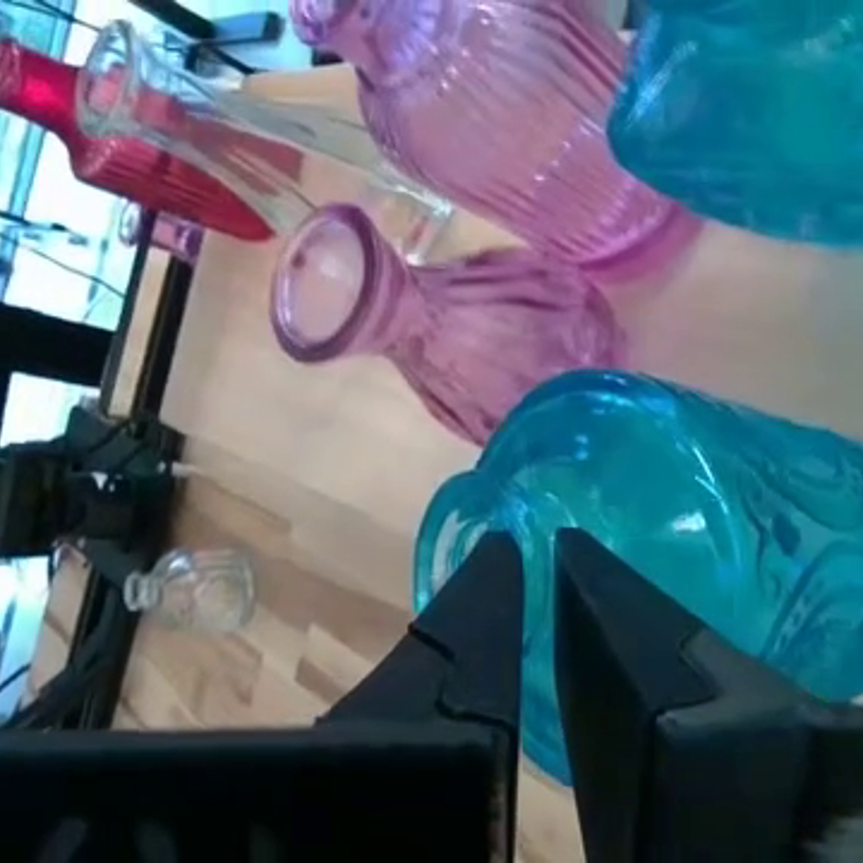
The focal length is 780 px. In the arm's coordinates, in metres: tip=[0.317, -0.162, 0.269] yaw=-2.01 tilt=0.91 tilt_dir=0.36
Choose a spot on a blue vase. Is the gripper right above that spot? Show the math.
Blue vase: pixel (763, 516)
Where the gripper would land: (837, 587)
Error right in the picture ≈ 0.018 m, after correcting for the viewing angle (in raw pixels, the point is left of the landing spot)
Error up in the picture ≈ 0.009 m
Picture right, in the arm's axes = (cos(yaw), sin(yaw)) = (cos(-2.01), sin(-2.01)) = (-0.425, -0.905)
Picture up, in the arm's axes = (-sin(yaw), cos(yaw)) = (0.905, -0.425)
Move = error right × picture right + error up × picture up = 0.018 × (-0.425, -0.905) + 0.009 × (0.905, -0.425) = (0.000, -0.020) m
New position = tip + move = (0.317, -0.162) + (0.000, -0.020) = (0.317, -0.182) m
Length of the move = √(0.000² + (-0.020)²) = 0.02000 m
Lined up (within 0.02 m)? 0.02000 ≥ 0.02, so no
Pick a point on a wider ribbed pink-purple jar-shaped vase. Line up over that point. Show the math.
Wider ribbed pink-purple jar-shaped vase: pixel (485, 73)
Where the gripper would land: (837, 587)
Error right in the picture ≈ -0.032 m
Error up in the picture ≈ 0.111 m
Picture right, in the arm's axes = (cos(yaw), sin(yaw)) = (cos(-2.01), sin(-2.01)) = (-0.425, -0.905)
Picture up, in the arm's axes = (-sin(yaw), cos(yaw)) = (0.905, -0.425)
Move = error right × picture right + error up × picture up = -0.032 × (-0.425, -0.905) + 0.111 × (0.905, -0.425) = (0.114, -0.018) m
New position = tip + move = (0.317, -0.162) + (0.114, -0.018) = (0.431, -0.180) m
Length of the move = √(0.114² + (-0.018)²) = 0.115 m
Already lined up (within 0.02 m)? 0.115 ≥ 0.02, so no
